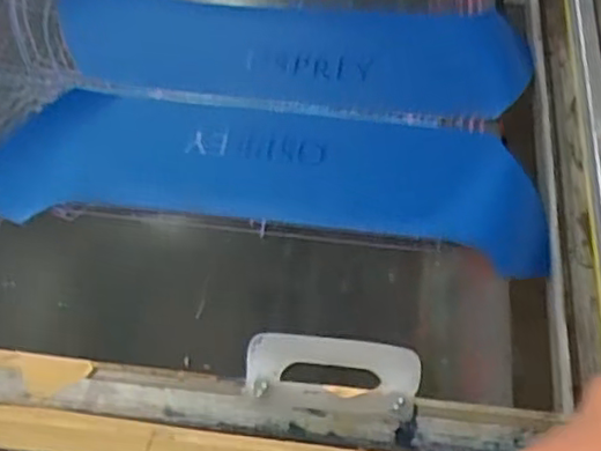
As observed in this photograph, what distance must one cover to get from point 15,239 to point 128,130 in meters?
0.138

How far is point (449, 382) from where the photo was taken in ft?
1.893

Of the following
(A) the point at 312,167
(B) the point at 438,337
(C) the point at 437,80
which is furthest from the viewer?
(C) the point at 437,80

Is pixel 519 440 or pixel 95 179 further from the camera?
pixel 95 179

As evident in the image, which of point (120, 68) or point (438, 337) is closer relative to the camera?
point (438, 337)

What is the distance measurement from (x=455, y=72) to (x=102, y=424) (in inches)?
18.62

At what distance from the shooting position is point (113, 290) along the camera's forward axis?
60.0 cm

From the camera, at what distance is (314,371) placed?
51.7 centimetres

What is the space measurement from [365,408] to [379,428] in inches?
0.64

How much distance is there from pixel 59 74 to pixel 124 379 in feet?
1.028

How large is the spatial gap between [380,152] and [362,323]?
0.158 metres

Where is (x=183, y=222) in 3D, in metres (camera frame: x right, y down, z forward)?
(-0.098, -0.002, 0.615)

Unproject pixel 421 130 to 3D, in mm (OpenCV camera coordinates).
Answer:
(110, -87, 679)

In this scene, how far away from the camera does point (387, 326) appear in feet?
1.990

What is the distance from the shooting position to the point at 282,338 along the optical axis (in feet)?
1.667

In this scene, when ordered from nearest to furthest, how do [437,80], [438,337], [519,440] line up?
[519,440] < [438,337] < [437,80]

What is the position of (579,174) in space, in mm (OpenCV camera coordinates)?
(249, -46, 667)

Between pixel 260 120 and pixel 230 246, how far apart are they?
13.0 centimetres

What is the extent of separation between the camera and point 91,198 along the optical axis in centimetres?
62.3

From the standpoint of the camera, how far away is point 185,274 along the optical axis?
1.980 ft

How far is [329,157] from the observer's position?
2.184 feet

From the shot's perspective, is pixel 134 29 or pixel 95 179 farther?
pixel 134 29

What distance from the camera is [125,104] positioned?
67.8 centimetres
